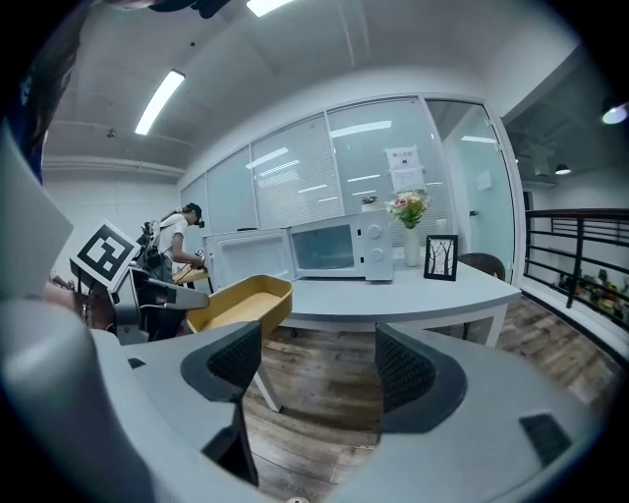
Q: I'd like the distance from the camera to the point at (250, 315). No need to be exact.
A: Looks like 0.2 meters.
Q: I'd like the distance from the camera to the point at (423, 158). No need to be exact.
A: Looks like 1.1 meters.
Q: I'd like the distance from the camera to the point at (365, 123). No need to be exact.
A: Looks like 1.2 meters.
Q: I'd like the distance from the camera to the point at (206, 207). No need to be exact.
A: Looks like 2.1 meters.
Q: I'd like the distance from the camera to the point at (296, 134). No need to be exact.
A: Looks like 1.5 meters.
